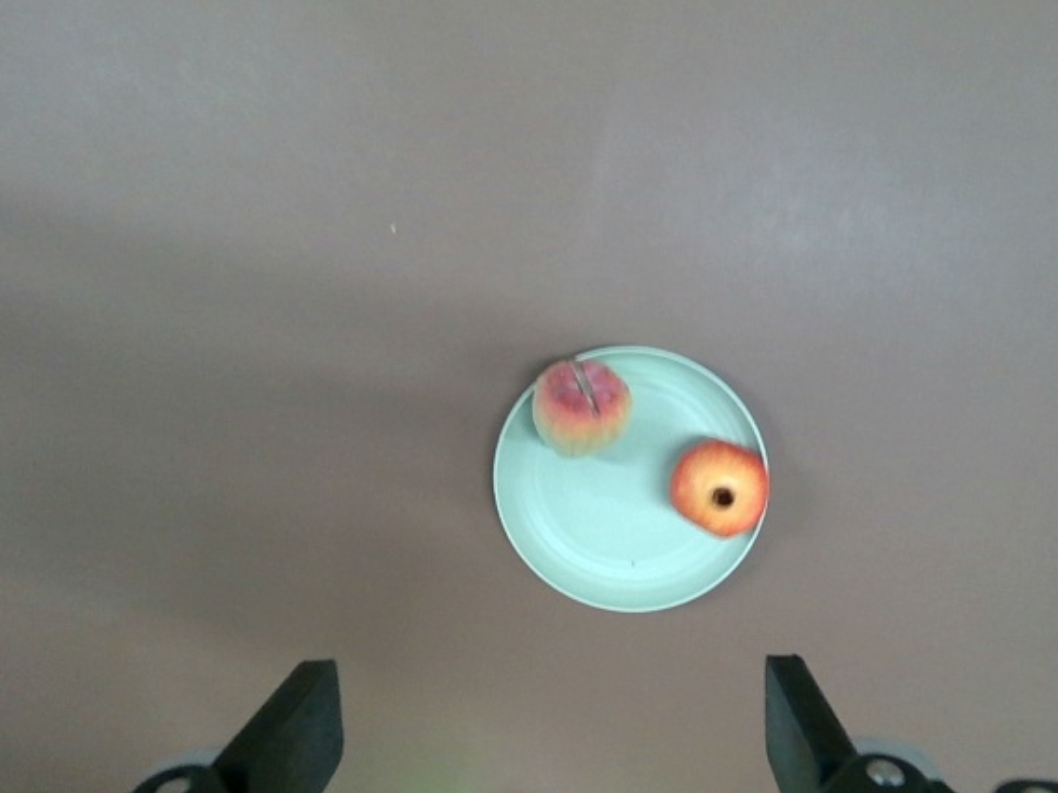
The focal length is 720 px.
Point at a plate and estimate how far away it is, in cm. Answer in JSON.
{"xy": [593, 525], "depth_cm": 61.6}
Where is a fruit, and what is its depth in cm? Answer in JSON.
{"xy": [721, 479], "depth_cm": 54.3}
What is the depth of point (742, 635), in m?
0.633
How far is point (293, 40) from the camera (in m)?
0.567
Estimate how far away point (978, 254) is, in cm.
54.9
